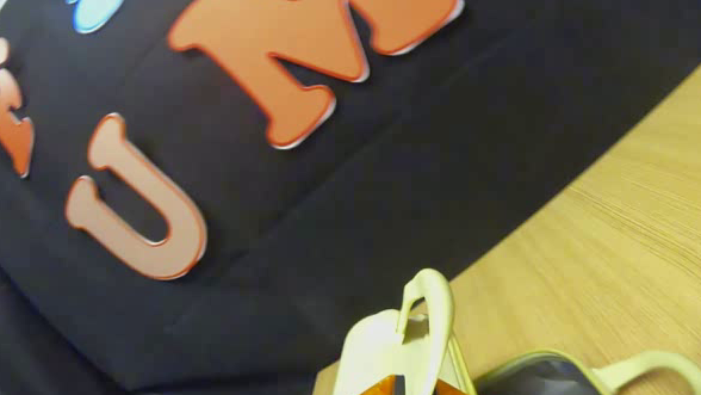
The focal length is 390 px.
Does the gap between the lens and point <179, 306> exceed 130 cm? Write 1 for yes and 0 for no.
0

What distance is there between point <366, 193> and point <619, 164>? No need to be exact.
40 cm

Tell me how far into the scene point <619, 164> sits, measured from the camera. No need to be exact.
47 cm

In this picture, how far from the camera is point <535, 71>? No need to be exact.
50 cm

